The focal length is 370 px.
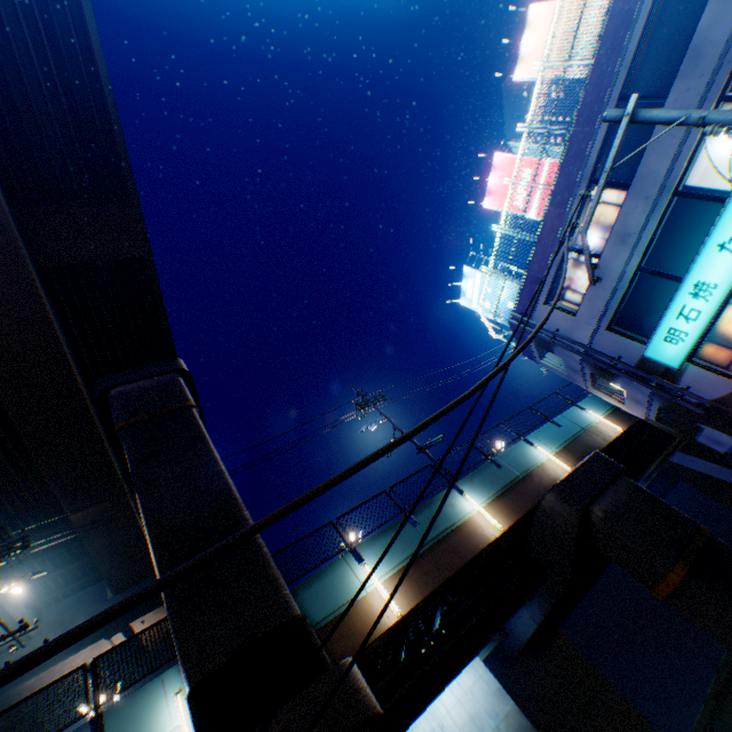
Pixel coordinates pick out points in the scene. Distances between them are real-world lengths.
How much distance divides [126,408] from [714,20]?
2545 centimetres

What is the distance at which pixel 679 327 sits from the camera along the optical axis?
45.1ft

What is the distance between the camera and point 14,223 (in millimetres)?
13227

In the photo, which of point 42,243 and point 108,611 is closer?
point 108,611

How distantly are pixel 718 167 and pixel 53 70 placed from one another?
75.7 feet

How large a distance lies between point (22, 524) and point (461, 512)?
22681mm

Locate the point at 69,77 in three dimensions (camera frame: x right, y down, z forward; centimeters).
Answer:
(-1063, -1034, 1311)

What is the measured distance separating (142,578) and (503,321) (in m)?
28.6

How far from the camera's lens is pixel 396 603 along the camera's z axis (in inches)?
446

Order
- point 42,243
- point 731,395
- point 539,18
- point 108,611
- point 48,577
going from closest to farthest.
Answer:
point 108,611, point 731,395, point 42,243, point 539,18, point 48,577

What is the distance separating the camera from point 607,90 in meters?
13.7

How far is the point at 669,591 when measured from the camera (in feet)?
40.5

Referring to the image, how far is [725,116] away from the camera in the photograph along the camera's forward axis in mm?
5082

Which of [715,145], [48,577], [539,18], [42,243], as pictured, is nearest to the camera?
[715,145]

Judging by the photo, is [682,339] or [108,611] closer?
[108,611]

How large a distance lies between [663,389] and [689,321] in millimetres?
2882

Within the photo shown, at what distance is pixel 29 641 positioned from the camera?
21.2 metres

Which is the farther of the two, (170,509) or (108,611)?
(170,509)

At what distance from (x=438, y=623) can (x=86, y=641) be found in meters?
22.9

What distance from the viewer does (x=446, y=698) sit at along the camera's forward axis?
16.4 m

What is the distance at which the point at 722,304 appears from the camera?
1280 cm

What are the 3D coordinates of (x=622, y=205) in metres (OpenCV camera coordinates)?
(9.99, -6.25, 14.23)

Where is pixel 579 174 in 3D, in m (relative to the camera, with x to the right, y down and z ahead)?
(8.82, -7.93, 15.14)
